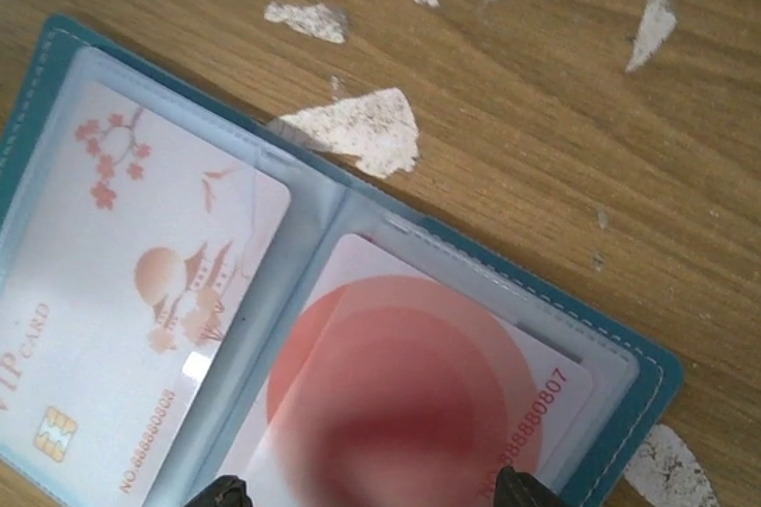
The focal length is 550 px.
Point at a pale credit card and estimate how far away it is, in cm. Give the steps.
Pixel: (151, 226)
Edge pixels: (23, 465), (186, 131)
Apparent size = √((186 − 23)² + (465 − 131)²) = 372 px
Real size ≈ 8.5 cm
Distance from the camera = focal length × real size ÷ apparent size = 550 × 8.5 ÷ 372 = 12.6 cm
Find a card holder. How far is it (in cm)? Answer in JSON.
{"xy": [182, 236], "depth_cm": 11.3}
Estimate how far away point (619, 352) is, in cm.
9.6
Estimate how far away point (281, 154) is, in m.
0.112
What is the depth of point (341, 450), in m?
0.108
